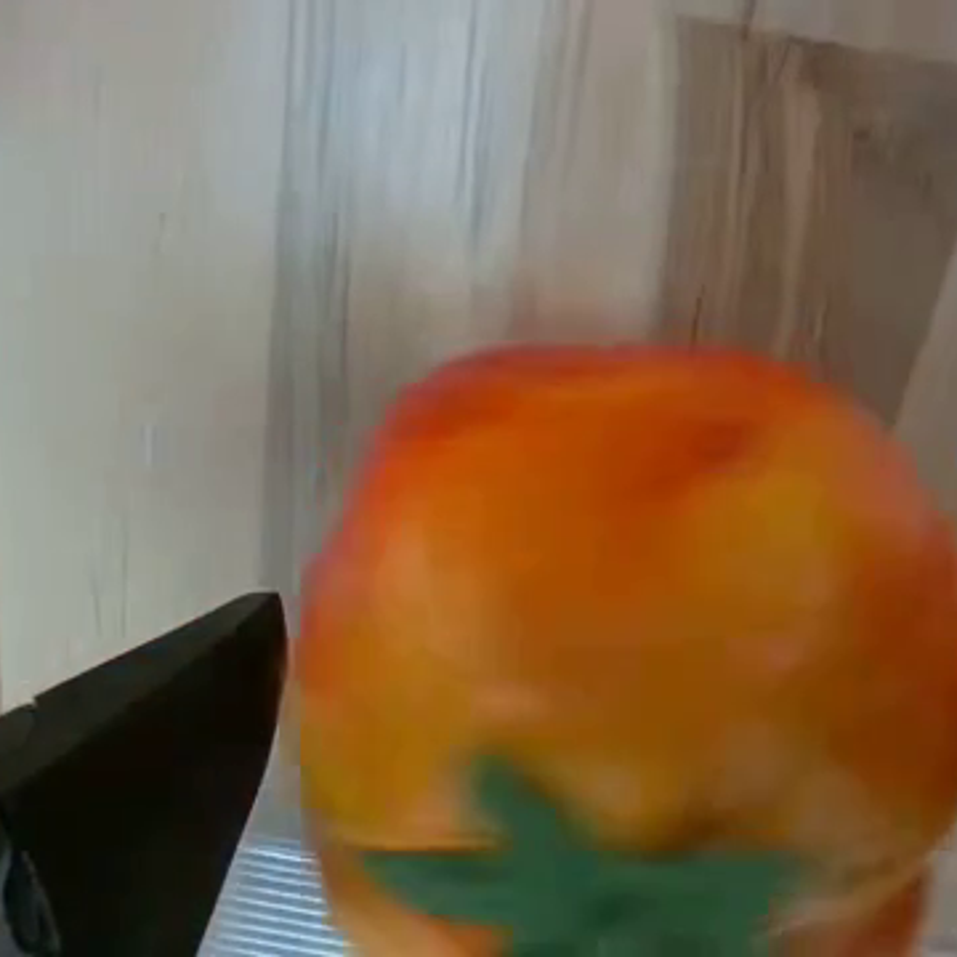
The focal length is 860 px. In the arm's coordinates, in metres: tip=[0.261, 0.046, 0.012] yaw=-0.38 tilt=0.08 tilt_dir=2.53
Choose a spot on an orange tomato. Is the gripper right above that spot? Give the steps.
Orange tomato: at (641, 641)
Going straight down, the gripper lands at: (600, 637)
Gap right in the image ~ 0.003 m
Gap up in the image ~ 0.017 m
Image right, in the arm's axes = (cos(yaw), sin(yaw)) = (cos(-0.38), sin(-0.38)) = (0.929, -0.371)
Image up, in the arm's axes = (-sin(yaw), cos(yaw)) = (0.371, 0.929)
Move = gap right * image right + gap up * image up = 0.003 * (0.929, -0.371) + 0.017 * (0.371, 0.929) = (0.009, 0.015) m
Target = tip + move = (0.261, 0.046) + (0.009, 0.015) = (0.270, 0.061) m
Distance to move = sqrt(0.009**2 + 0.015**2) = 0.017 m
Lined up (within 0.02 m)? 0.017 < 0.02, so yes
